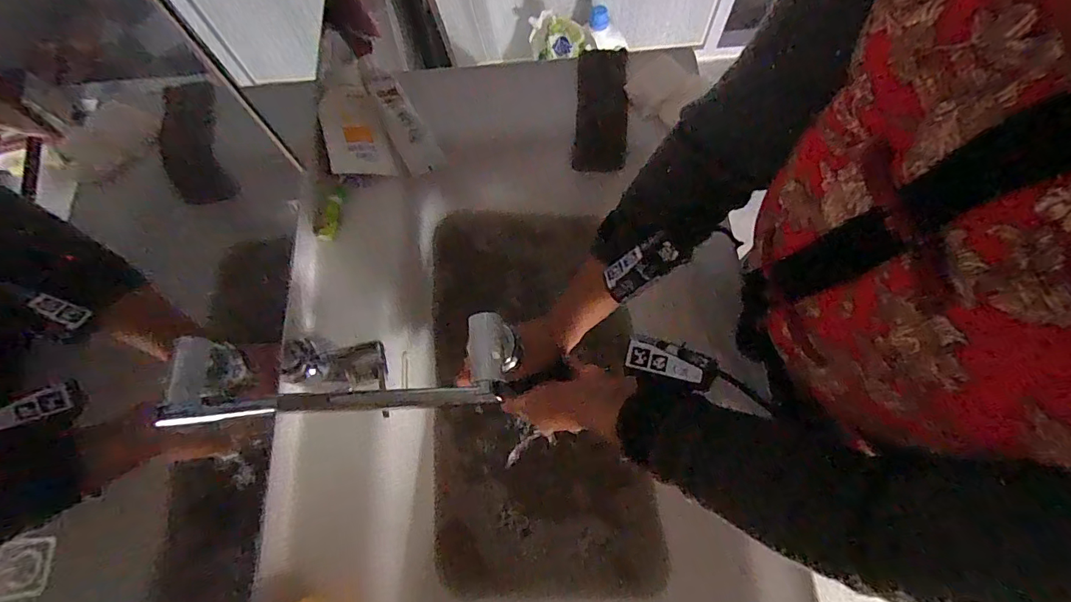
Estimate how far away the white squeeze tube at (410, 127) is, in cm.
59.0
